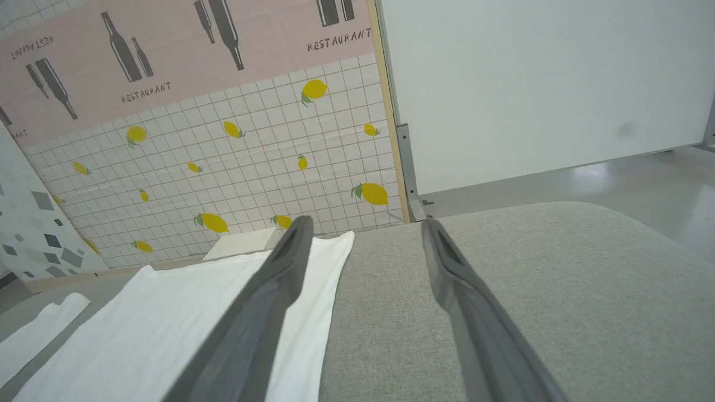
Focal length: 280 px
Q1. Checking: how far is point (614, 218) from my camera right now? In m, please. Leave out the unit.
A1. 0.355

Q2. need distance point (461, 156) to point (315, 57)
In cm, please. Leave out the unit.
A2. 62.6

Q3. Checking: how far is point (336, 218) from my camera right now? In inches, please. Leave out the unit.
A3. 38.0

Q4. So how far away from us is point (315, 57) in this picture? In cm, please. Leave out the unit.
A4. 74.7

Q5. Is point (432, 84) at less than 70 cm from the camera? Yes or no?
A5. no

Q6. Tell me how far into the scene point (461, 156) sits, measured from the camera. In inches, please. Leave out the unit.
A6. 41.1

